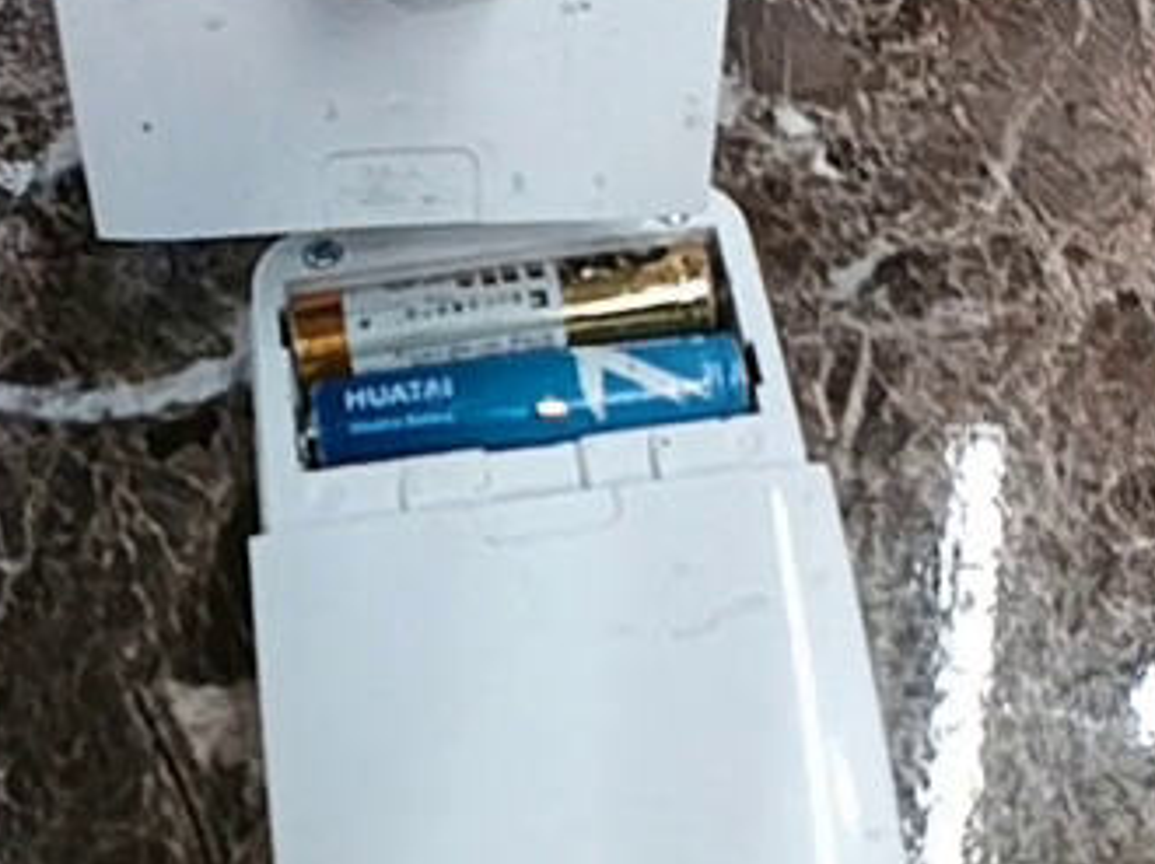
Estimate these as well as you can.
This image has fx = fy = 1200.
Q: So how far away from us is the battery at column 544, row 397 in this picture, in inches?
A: 4.4
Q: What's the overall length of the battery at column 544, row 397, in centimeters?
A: 4.2
